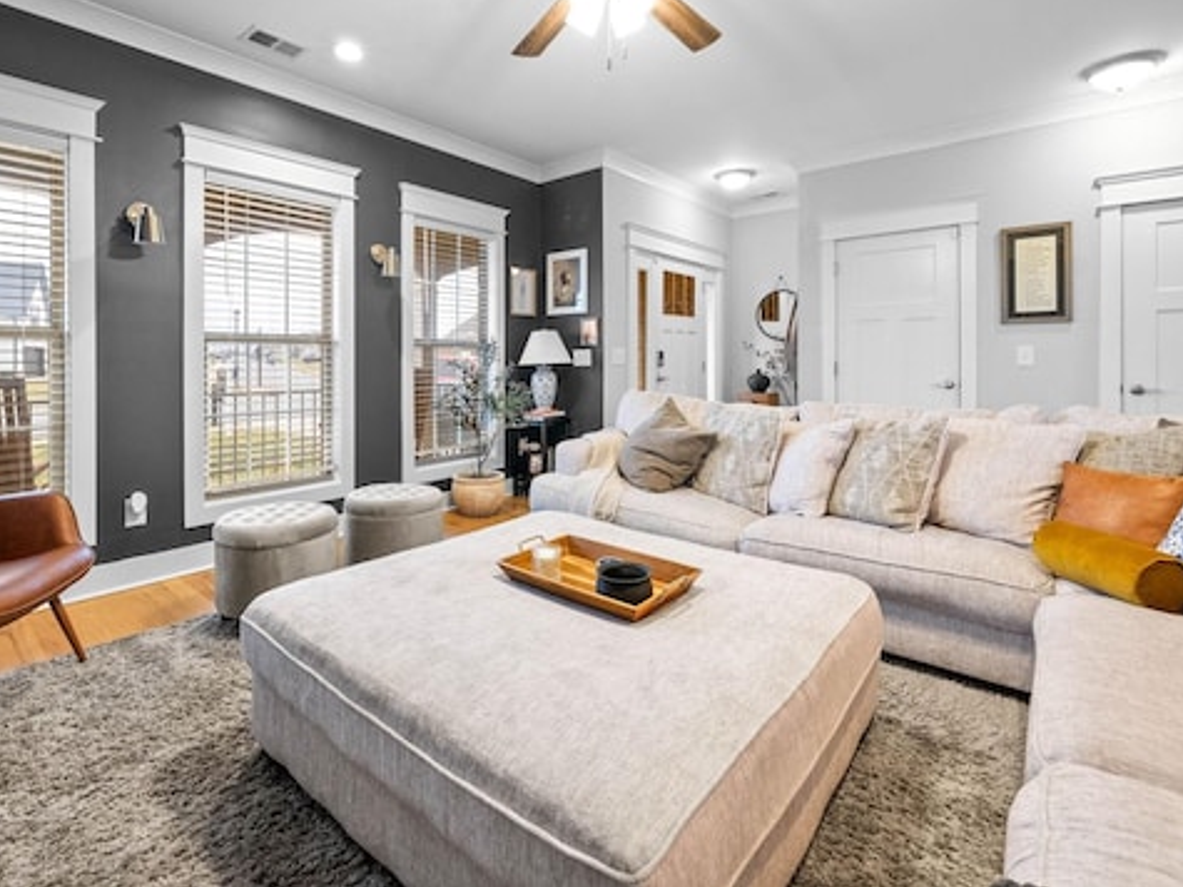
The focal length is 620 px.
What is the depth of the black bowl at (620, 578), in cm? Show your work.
Edge pixels: (595, 585), (653, 585)
Physical size ~ 14.8 cm
Size in the image = 653 - 595 = 58 px
Depth = focal length * physical size / size in the image = 620 * 14.8 / 58 = 158.2 cm
